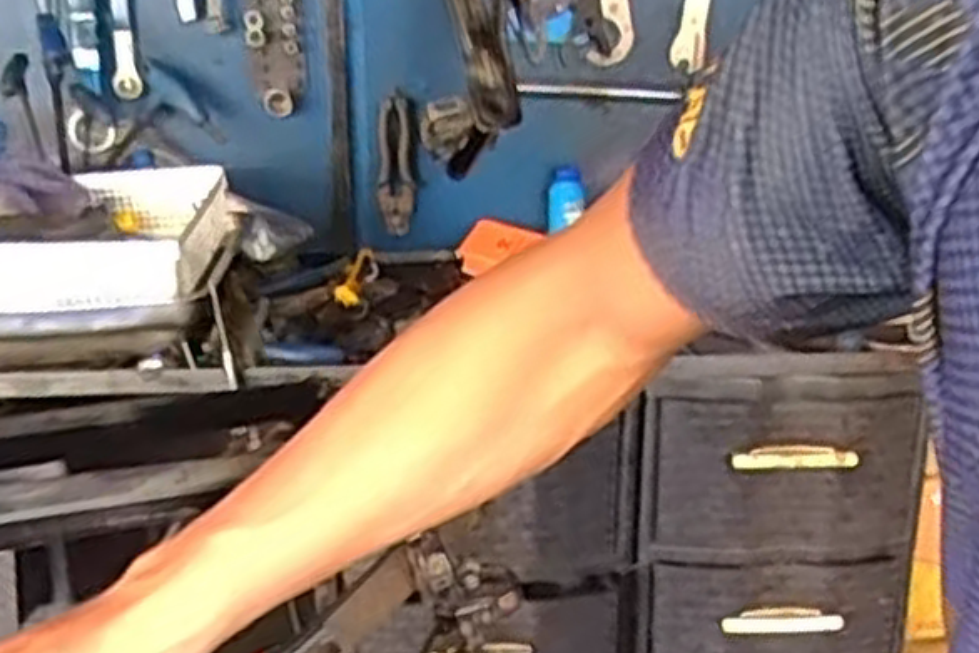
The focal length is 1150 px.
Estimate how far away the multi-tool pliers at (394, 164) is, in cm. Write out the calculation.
Opposite edges: (399, 91), (395, 237)
Actual size parallel to the image plane ≈ 19.3 cm
Size in the image = √((399 - 395)² + (237 - 91)²) = 146 px
Distance = focal length · actual size / size in the image = 1150 · 19.3 / 146 = 152.0 cm
